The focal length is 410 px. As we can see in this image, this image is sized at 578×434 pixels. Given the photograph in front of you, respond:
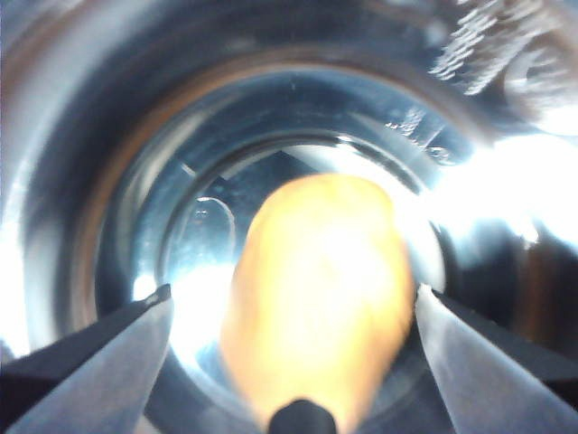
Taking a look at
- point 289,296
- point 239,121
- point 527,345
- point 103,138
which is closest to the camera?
point 527,345

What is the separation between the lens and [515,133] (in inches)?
5.40

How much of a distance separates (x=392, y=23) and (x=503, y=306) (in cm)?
10.9

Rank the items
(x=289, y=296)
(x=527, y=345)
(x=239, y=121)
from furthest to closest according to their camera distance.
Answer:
1. (x=239, y=121)
2. (x=289, y=296)
3. (x=527, y=345)

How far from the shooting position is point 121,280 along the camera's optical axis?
17.4 centimetres

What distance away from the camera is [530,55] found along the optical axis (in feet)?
0.39

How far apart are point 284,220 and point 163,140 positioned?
74 millimetres

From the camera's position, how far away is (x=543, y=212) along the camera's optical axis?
0.450 feet

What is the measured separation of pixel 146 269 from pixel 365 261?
105 mm

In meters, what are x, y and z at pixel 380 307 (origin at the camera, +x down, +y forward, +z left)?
(0.027, 0.118, -0.024)

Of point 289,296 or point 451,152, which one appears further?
point 451,152

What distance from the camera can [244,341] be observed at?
12.2 centimetres

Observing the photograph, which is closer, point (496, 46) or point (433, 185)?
point (496, 46)

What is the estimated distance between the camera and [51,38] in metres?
0.12

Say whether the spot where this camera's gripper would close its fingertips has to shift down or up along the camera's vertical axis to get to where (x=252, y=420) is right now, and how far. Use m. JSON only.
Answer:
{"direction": "down", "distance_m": 0.061}

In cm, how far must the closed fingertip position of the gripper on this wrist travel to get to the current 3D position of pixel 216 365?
6.5

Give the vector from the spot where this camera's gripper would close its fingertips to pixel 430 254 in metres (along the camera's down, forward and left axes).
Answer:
(-0.009, 0.045, -0.059)

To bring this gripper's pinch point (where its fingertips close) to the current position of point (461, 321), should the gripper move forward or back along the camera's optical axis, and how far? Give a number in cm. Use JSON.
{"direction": "back", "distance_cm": 3.0}

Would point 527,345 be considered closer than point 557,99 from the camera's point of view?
Yes

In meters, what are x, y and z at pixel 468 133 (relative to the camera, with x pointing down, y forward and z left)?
(-0.030, 0.150, -0.063)

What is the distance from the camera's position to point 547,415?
7.3cm

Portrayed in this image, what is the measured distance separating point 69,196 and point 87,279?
3.5 cm

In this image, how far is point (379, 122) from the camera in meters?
0.17

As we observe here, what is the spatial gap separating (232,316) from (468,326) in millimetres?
68

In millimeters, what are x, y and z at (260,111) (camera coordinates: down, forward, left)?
(-43, 169, 15)

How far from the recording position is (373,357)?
118mm

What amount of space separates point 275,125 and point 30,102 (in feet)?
0.29
